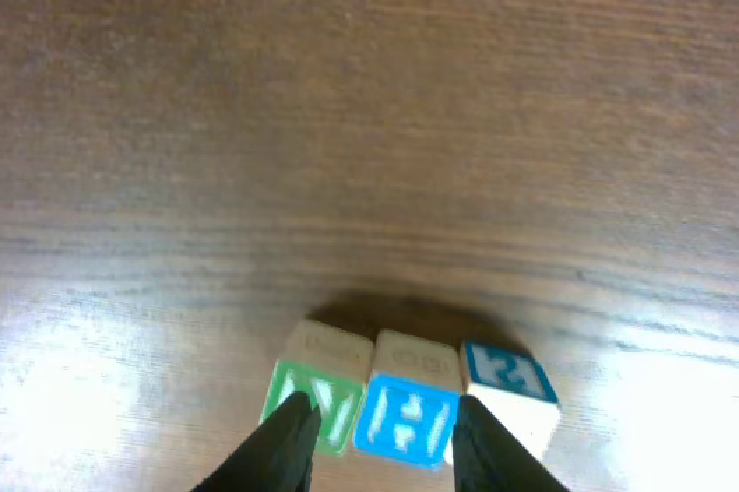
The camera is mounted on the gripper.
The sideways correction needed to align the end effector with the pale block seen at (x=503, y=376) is 0.041 meters to the right.
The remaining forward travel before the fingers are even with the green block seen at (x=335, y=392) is 0.040 meters.
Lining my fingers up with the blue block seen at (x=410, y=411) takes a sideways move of 0.009 meters to the right.
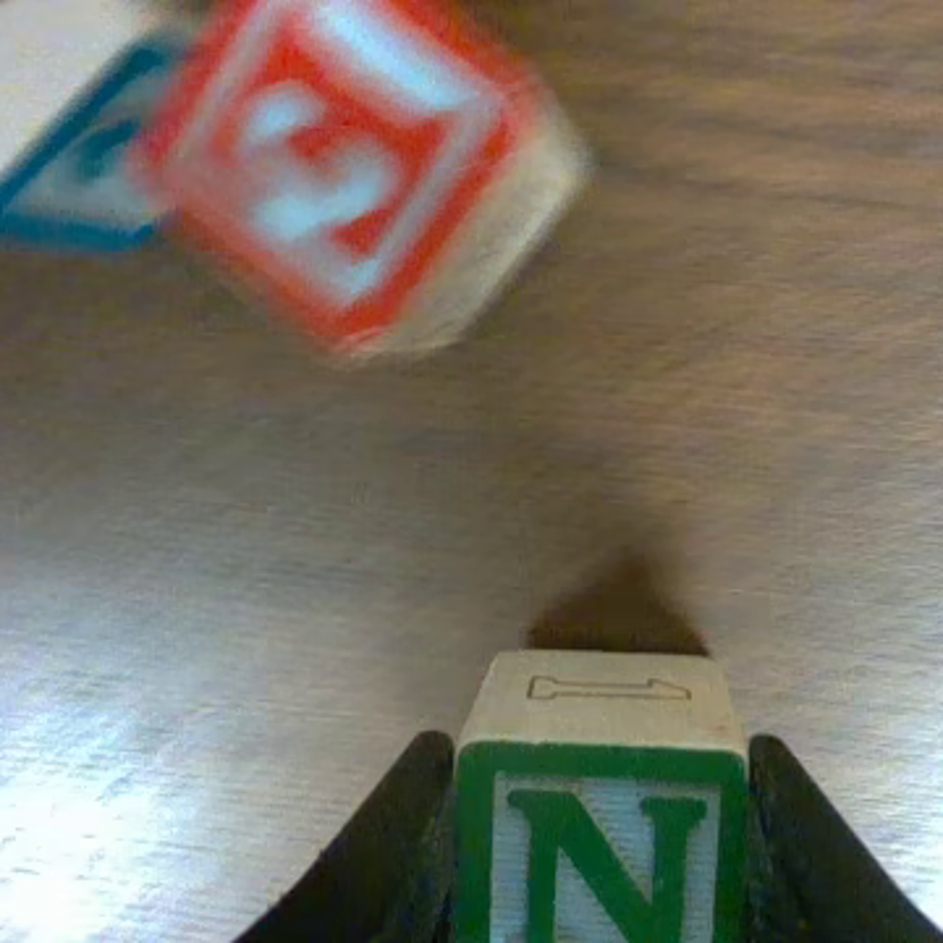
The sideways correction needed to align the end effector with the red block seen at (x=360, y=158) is 0.022 meters to the left.
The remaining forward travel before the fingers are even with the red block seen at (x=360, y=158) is 0.013 meters.
